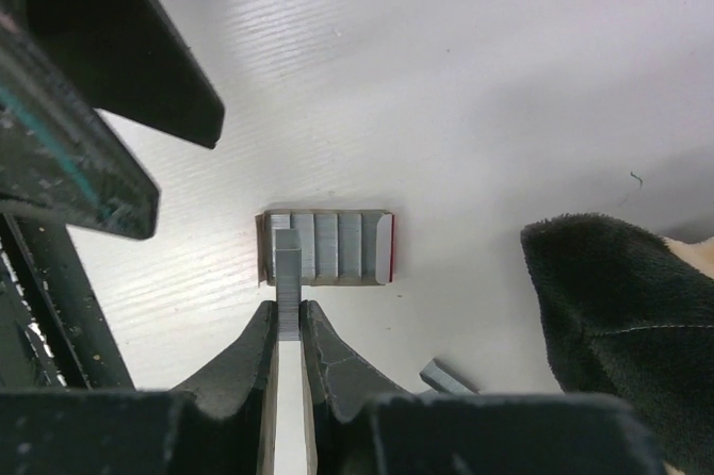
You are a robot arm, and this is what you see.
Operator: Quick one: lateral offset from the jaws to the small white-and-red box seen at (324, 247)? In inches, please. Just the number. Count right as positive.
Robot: 0.7
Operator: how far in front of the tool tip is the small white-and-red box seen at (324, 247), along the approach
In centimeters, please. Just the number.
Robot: 8.3
